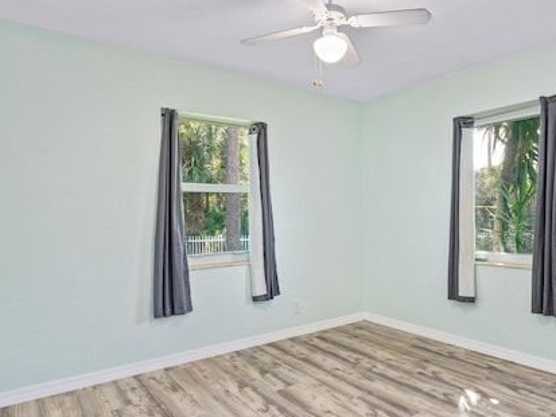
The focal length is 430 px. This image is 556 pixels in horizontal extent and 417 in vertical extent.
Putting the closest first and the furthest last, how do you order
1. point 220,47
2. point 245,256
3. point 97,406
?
point 97,406 → point 220,47 → point 245,256

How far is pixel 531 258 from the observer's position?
3.26 m

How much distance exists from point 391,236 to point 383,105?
4.64ft

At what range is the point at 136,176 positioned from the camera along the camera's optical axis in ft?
11.6

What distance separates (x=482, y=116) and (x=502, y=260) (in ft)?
4.18

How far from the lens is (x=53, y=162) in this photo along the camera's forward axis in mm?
3242

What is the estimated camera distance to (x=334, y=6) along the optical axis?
2.50m

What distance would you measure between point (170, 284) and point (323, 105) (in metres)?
2.38

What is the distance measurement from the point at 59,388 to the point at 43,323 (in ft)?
1.51

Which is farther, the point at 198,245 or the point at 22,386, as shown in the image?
the point at 198,245

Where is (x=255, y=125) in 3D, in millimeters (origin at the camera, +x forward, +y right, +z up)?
(4070, -192, 763)

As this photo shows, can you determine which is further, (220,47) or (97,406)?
(220,47)

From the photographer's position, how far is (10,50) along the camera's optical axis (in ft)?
10.2

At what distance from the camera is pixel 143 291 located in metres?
3.54

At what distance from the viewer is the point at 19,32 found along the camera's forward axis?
3148mm

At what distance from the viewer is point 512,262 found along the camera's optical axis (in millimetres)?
3381

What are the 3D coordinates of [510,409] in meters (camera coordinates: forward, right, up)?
(2.45, 1.43, -1.24)

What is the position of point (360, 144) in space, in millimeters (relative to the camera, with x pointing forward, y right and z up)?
(4850, 948, 729)

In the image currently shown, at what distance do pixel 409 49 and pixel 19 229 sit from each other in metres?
3.05

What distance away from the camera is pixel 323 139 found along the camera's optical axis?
4.55 metres

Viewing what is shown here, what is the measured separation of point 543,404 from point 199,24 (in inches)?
132

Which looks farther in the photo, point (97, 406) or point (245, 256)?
point (245, 256)

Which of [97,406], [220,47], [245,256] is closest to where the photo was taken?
[97,406]
